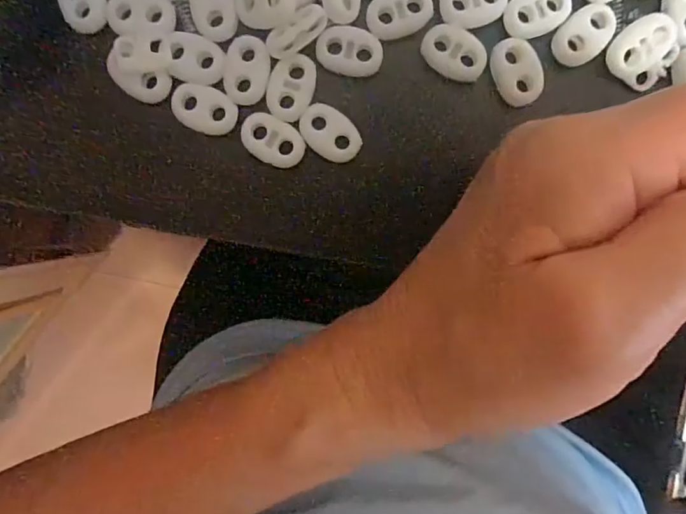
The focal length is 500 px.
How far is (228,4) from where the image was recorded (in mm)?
167

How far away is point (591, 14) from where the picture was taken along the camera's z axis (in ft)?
0.551

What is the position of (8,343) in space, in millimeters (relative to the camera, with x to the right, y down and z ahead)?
(-483, 124, 722)

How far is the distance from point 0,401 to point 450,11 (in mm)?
848

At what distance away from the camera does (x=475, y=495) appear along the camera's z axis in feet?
0.723

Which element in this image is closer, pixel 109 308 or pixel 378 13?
pixel 378 13

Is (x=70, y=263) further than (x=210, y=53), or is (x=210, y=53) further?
(x=70, y=263)

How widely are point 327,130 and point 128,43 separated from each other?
70 mm

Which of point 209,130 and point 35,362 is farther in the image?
point 35,362

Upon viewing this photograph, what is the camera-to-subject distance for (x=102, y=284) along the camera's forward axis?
0.854 meters

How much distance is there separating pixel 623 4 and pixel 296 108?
0.117 m

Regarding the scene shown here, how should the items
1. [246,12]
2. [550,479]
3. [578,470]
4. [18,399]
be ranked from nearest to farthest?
[246,12] < [550,479] < [578,470] < [18,399]

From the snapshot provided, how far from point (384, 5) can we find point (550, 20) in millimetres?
56

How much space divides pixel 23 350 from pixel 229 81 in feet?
2.491

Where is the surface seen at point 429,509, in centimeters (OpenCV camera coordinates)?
(3.7, 10.8, 21.5)

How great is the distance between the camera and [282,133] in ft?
0.557

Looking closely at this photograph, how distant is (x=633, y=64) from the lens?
0.168m

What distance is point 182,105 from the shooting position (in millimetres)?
169

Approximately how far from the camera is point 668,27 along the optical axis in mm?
164

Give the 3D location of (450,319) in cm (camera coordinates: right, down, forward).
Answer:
(4.7, 2.7, 21.9)

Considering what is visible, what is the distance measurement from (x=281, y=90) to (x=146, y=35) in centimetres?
4.7

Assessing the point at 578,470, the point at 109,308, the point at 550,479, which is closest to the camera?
the point at 550,479

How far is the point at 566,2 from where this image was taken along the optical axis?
0.549 ft
